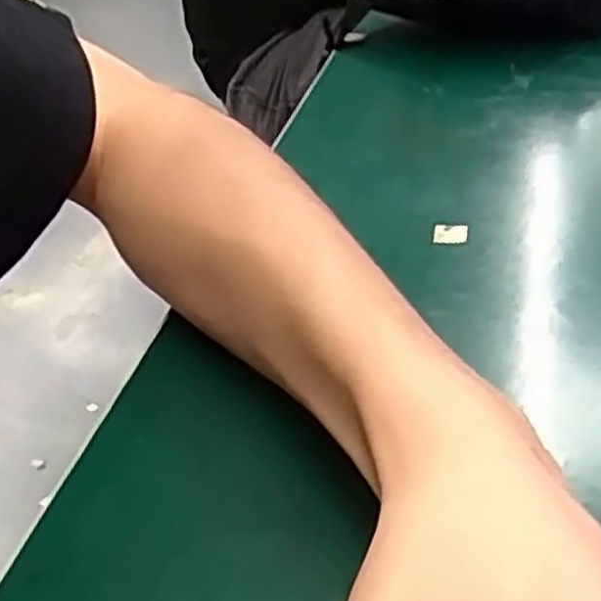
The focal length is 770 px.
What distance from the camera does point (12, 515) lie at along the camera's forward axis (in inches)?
51.16

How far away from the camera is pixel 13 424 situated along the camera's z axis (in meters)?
1.444

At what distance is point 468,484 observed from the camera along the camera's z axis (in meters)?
0.176

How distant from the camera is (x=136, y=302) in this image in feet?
5.504

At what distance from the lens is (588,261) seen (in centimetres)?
68.5

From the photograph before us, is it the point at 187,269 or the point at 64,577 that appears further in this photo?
the point at 187,269

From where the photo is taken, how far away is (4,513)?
51.23 inches

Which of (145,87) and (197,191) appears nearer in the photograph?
(197,191)

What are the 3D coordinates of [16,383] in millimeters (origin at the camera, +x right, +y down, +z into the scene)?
(-519, 160, 1517)

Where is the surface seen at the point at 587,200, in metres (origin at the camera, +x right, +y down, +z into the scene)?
(0.235, -0.083, 0.623)

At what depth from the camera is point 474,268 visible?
1.120 feet

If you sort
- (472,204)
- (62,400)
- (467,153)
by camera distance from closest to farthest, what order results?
(472,204) < (467,153) < (62,400)

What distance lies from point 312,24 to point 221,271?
0.772m

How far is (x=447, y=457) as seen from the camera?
0.602 feet

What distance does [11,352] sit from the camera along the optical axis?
1.600 metres

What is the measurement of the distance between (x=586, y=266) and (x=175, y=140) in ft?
1.547

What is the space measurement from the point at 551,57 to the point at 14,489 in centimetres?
111.9

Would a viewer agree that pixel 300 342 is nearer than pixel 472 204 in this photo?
Yes

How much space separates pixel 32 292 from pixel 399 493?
1.690 metres

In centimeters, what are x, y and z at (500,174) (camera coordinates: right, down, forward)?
(10.7, -6.7, 41.3)

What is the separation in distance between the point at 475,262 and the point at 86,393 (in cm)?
124.3

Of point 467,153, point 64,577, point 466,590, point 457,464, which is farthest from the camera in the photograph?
point 467,153

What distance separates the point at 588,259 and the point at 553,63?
0.710 feet
